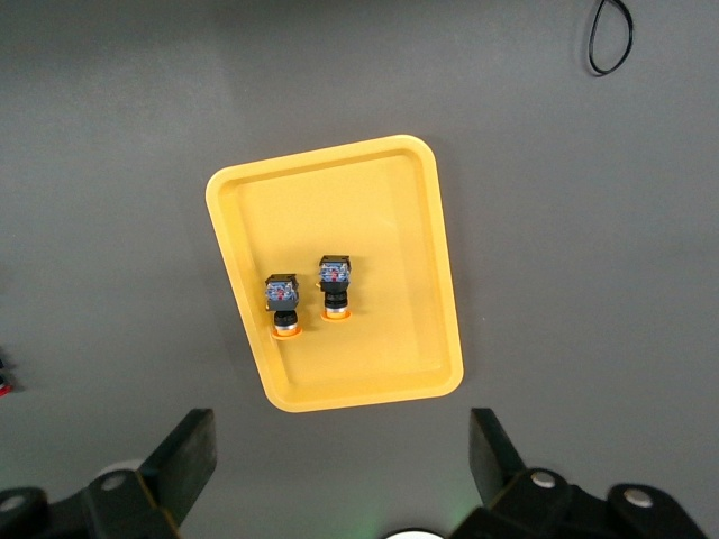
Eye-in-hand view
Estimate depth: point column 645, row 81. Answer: 45.2cm.
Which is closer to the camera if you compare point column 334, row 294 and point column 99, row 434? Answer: Point column 334, row 294.
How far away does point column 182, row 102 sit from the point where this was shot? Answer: 49.3cm.
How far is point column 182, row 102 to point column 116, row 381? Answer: 41.4cm.
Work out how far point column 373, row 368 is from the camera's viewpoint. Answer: 59.7cm.
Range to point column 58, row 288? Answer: 58.9cm.
